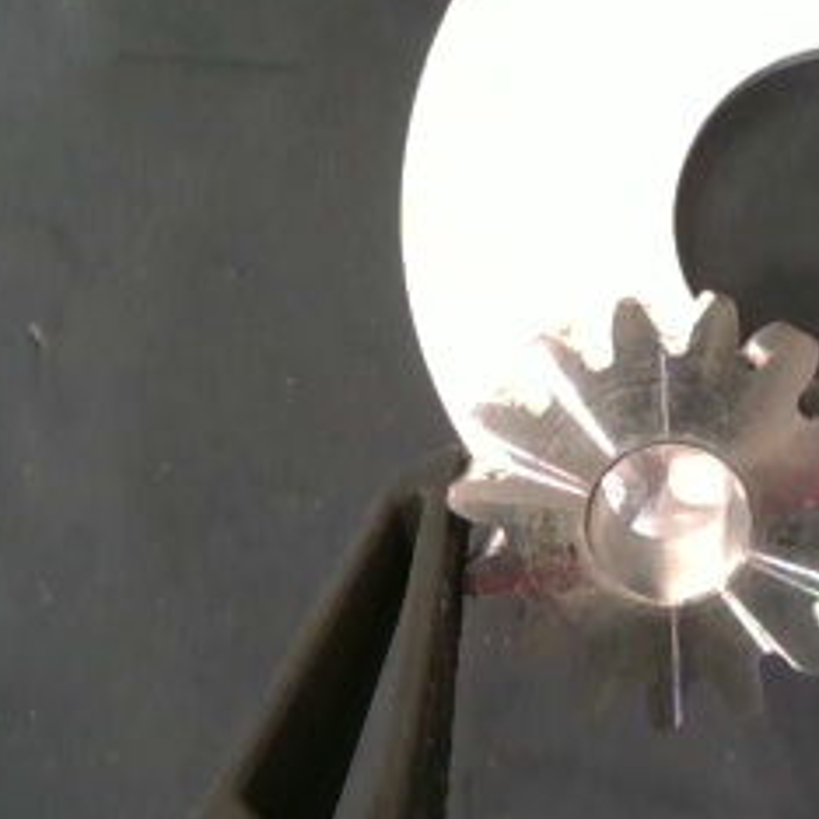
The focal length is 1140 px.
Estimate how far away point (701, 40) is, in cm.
17.3
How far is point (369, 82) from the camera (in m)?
0.185
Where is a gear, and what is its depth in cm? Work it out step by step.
Pixel: (673, 498)
Endpoints: (569, 632), (818, 352)
Apparent size = sqrt((818 - 569)**2 + (632 - 352)**2) = 375 px
Real size ~ 3.5 cm
Distance = focal length * real size / apparent size = 1140 * 3.5 / 375 = 10.6 cm
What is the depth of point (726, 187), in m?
0.181
